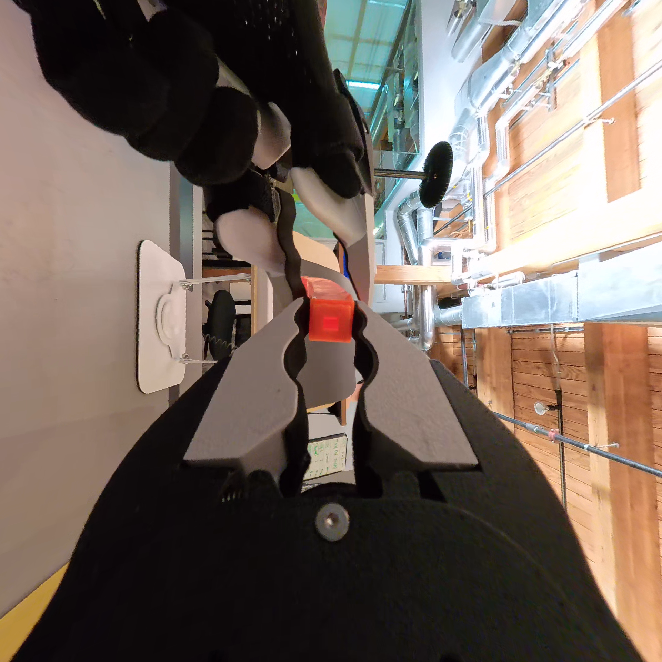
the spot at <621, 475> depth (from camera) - 1.96 metres
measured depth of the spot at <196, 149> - 0.10 metres
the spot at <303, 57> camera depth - 0.10 metres
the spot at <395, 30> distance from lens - 4.64 metres
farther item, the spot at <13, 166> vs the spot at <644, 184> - the spot at <644, 184>
